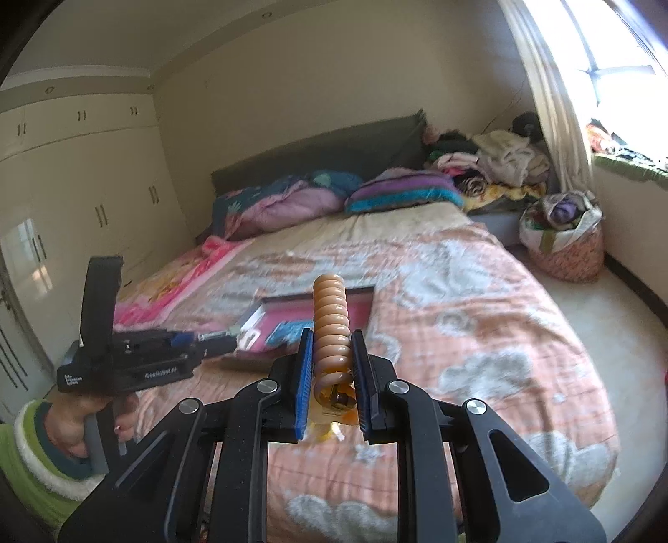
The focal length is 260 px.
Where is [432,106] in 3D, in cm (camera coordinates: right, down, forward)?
(90.1, -150.1, 181.2)

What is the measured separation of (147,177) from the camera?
7.339 ft

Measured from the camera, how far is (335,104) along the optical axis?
2025mm

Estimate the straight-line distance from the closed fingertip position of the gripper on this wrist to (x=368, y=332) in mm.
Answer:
311

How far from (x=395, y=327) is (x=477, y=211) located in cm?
137.7

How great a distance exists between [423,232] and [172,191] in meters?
3.054

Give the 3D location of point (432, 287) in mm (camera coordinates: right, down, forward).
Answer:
(224, 31, 541)

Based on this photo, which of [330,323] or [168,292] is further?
[168,292]

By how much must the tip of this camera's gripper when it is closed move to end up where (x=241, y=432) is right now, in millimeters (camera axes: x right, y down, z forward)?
(-24, 4, -76)

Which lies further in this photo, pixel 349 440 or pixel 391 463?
pixel 349 440

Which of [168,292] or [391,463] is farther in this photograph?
[168,292]

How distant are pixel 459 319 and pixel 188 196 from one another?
3.168m

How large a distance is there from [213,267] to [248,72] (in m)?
2.272

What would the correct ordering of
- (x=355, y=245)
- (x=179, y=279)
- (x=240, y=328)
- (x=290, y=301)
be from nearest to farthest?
(x=240, y=328) < (x=290, y=301) < (x=355, y=245) < (x=179, y=279)

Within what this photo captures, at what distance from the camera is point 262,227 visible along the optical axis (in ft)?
5.115

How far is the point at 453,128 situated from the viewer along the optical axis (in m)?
1.837

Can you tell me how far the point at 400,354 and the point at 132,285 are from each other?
268.6 cm

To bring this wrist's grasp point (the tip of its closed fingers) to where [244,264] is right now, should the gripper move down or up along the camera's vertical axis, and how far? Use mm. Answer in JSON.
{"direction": "up", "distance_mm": 74}

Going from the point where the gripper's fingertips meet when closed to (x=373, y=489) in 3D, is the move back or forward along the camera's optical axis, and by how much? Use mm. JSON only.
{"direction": "forward", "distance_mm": 79}

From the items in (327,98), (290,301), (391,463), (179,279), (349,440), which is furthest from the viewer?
(327,98)

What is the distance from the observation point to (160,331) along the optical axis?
0.231 metres

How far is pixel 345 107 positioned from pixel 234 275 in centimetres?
194.4

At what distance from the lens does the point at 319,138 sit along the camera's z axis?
6.869 ft

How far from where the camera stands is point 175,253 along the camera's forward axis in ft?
8.687

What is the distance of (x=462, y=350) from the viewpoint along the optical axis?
0.351 m

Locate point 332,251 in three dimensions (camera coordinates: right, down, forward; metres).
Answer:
(0.001, -0.078, 0.912)

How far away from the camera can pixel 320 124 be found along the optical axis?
213.4 centimetres
